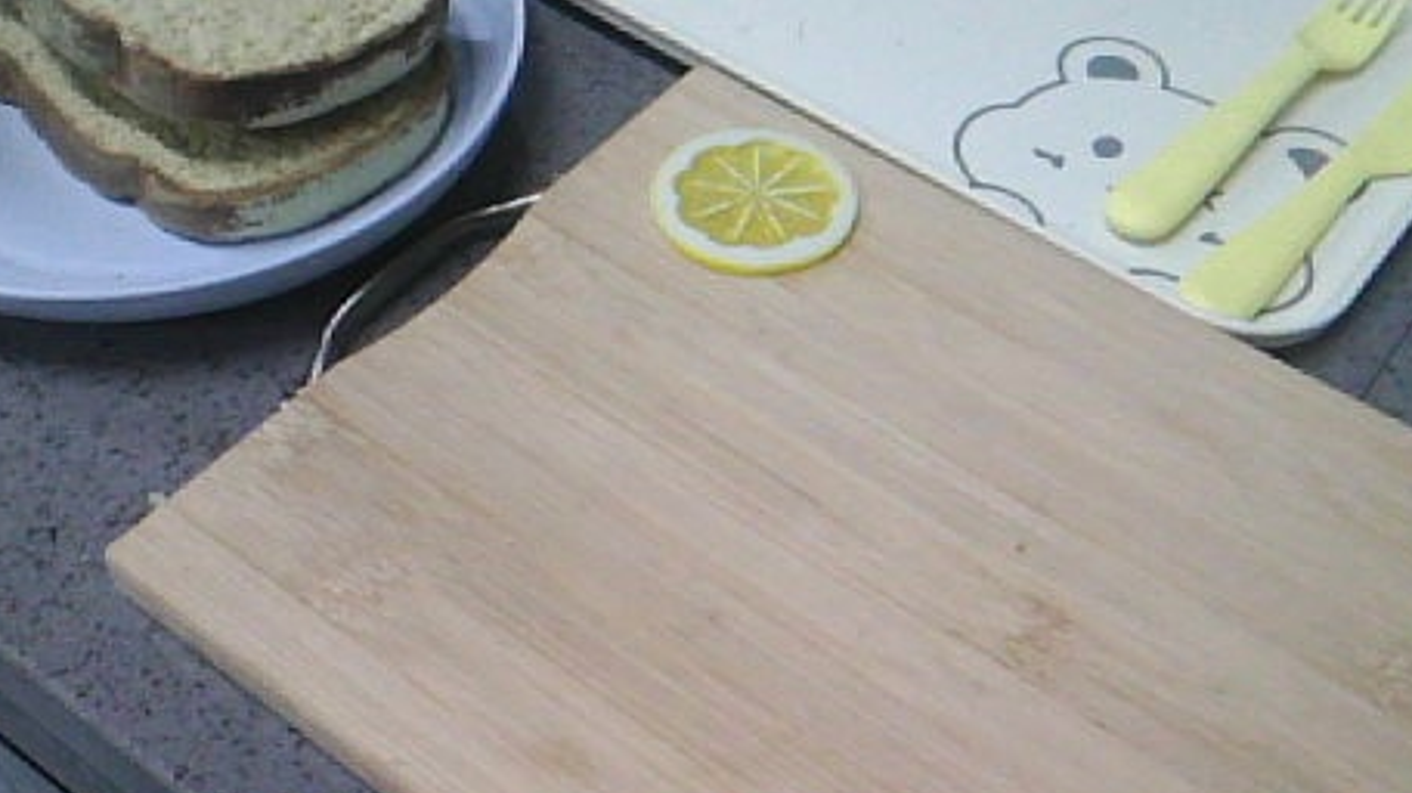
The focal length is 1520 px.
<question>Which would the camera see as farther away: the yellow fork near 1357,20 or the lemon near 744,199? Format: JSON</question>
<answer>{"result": "yellow fork"}</answer>
